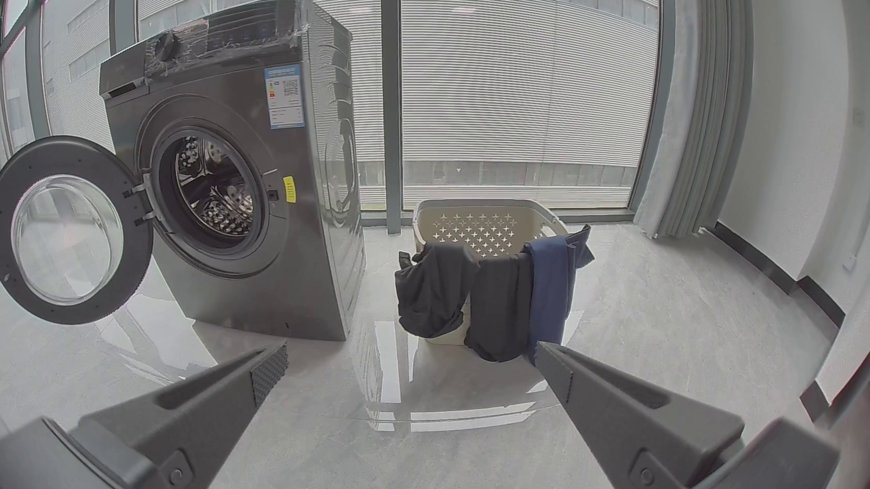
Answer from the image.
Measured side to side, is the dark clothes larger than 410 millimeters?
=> No
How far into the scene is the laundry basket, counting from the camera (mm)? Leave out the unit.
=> 800
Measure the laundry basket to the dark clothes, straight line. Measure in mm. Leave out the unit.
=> 298
